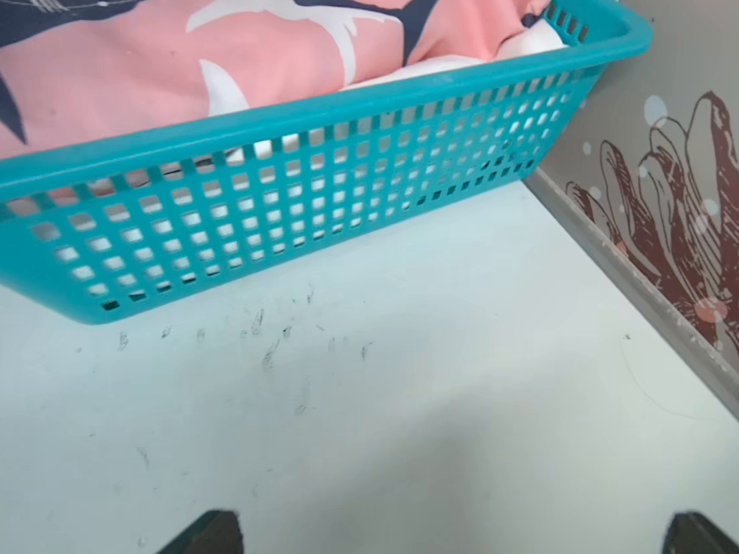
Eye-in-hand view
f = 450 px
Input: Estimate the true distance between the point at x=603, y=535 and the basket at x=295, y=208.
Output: Around 200 mm.
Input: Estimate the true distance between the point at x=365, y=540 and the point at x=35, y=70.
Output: Around 217 mm.
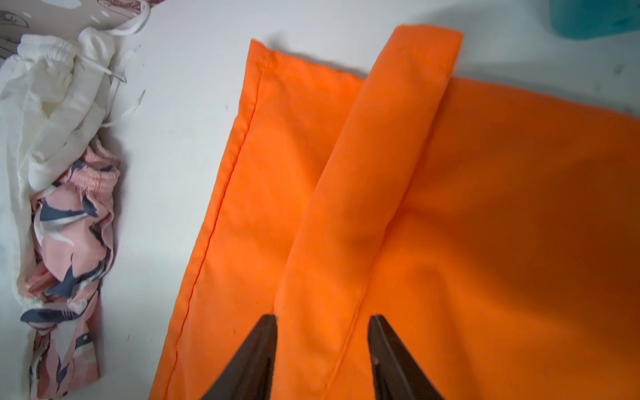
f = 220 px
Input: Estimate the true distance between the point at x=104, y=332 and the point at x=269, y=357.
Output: Around 326 mm.
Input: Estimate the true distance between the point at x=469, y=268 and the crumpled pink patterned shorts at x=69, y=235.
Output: Around 397 mm.
